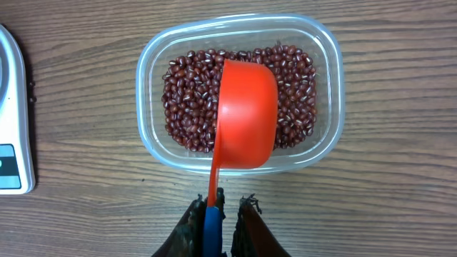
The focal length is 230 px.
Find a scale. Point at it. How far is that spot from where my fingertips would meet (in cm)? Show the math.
Where the fingertips would meet: at (226, 212), depth ~ 9.5 cm
Scale: at (16, 166), depth ~ 27.0 cm
Forward = object depth - fingertip depth = 27.0 - 9.5 = 17.5 cm
Right of the fingertips ~ -24.7 cm
Down from the fingertips ~ 1.1 cm
Total distance = sqrt(forward**2 + right**2 + down**2) = sqrt(17.5**2 + (-24.7)**2 + 1.1**2) = 30.3 cm
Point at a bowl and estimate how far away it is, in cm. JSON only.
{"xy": [238, 32], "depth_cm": 18.2}
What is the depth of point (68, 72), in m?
0.280
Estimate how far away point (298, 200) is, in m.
0.240
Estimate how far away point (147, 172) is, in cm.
26.6
